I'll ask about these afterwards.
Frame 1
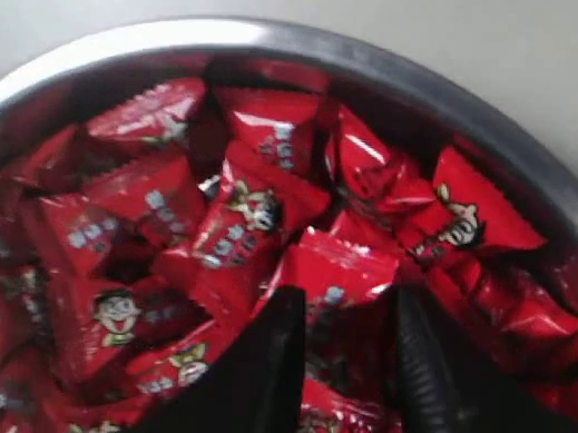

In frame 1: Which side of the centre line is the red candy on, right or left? Left
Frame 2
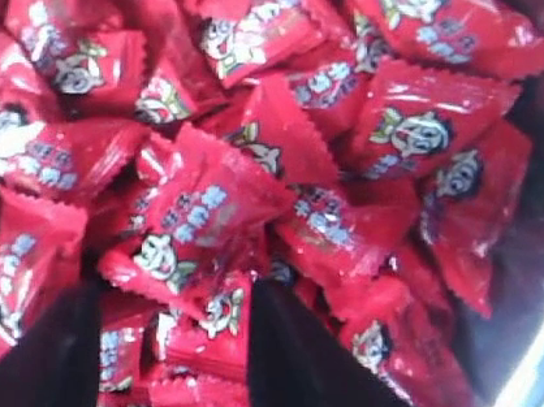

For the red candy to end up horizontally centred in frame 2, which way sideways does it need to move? Left
